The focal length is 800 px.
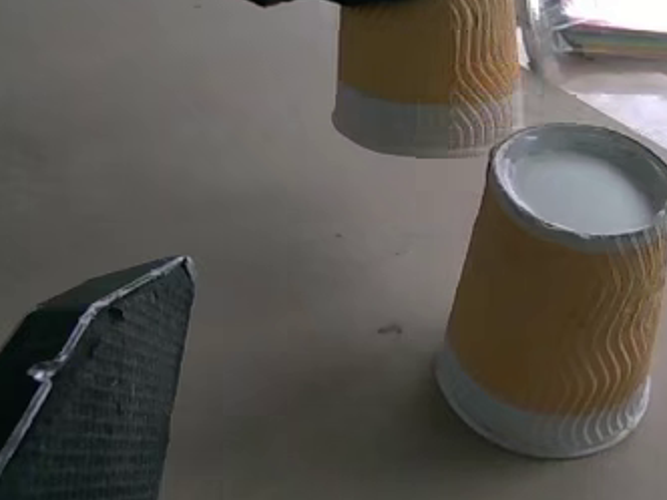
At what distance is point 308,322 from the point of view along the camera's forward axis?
28.2cm

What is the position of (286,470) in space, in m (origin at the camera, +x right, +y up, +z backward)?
(-0.013, -0.065, -0.241)

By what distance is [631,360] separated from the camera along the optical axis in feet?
0.707

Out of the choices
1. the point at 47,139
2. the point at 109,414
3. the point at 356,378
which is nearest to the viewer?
the point at 109,414

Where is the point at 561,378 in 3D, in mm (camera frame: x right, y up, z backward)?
(62, -35, -214)

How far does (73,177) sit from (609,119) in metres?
0.245

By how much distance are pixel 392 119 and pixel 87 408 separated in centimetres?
21.4

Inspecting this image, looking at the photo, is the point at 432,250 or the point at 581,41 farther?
the point at 581,41

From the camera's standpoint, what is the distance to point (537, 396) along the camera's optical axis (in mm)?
221

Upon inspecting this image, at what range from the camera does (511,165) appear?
0.214m

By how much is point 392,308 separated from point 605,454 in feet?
0.287

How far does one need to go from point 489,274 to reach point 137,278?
0.477 feet

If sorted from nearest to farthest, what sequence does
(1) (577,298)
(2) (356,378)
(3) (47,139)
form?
(1) (577,298)
(2) (356,378)
(3) (47,139)

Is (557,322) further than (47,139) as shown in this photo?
No

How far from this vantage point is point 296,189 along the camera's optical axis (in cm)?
33.5

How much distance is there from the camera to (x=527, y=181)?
0.691 ft

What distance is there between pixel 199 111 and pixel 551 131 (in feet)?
0.669

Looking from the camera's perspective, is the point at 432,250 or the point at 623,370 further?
the point at 432,250

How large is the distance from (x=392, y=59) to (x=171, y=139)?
0.134 m

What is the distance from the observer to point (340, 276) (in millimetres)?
298

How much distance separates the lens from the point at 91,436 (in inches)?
2.99

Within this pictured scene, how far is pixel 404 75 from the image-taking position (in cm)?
26.7

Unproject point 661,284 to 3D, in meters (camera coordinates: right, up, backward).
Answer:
(0.091, -0.010, -0.212)
